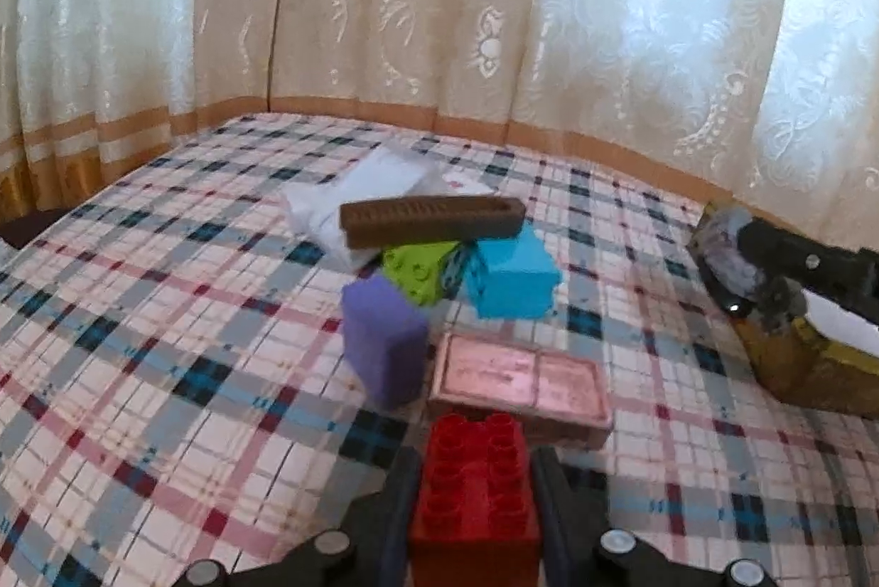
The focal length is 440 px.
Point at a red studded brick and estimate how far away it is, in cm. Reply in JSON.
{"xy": [470, 525], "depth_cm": 9.1}
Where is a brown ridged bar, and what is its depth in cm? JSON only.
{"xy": [430, 218], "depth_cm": 20.5}
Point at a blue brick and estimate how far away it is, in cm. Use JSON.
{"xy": [511, 280], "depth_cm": 21.3}
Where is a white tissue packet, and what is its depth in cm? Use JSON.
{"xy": [385, 173], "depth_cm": 23.4}
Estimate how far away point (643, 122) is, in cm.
42.5
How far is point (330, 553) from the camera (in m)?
0.070
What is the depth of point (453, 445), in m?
0.118
